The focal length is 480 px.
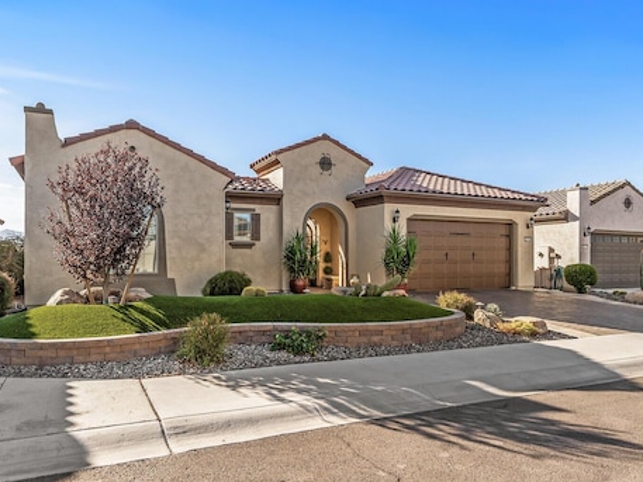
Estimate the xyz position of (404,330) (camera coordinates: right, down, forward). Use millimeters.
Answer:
(1562, 1714, 9107)

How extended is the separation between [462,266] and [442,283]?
1.12 m

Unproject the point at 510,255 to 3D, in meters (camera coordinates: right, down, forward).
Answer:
(7.35, 0.56, 19.10)

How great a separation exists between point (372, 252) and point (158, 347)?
10381 millimetres

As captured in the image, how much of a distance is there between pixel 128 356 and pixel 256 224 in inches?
364

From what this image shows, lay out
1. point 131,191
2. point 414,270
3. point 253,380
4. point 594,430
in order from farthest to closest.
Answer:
point 414,270 > point 131,191 > point 253,380 > point 594,430

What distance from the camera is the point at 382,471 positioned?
4062 millimetres

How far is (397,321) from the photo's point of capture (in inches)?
370

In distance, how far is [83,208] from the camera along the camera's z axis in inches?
323

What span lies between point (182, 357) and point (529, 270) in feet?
51.7

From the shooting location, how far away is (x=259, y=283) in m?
16.1

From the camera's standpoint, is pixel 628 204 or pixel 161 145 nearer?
pixel 161 145

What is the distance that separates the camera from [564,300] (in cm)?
1650

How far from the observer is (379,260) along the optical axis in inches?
650

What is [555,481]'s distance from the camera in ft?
13.0

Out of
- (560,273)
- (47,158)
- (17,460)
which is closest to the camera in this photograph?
(17,460)

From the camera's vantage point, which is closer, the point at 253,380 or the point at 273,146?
the point at 253,380

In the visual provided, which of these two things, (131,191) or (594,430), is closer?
(594,430)

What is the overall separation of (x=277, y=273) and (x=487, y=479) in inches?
499

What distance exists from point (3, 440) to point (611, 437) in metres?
5.96

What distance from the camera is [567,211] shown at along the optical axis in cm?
2169

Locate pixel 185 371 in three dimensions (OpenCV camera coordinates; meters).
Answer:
(-2.02, 1.93, 6.87)

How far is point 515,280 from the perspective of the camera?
1896 centimetres
